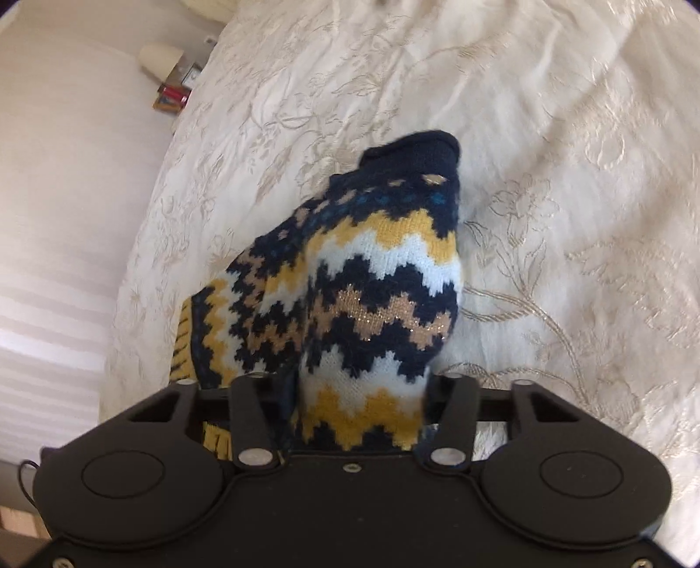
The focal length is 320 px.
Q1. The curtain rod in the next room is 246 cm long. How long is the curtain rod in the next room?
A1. The curtain rod in the next room is 246 cm long.

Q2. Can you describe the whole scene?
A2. A patterned knitted item rests on a cream cover with floral embroidery, with a black gripper at the bottom of the view. The camera is tilted, and a pale area runs down the left side. A few small objects, including something red, are visible near the upper left.

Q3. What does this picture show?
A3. A black gripper is at a colorful knitted item lying on a cream bedspread.

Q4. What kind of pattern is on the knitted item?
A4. It has jagged zigzag bands in navy, yellow, white and tan.

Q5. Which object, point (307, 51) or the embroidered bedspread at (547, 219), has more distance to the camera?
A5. Point (307, 51)

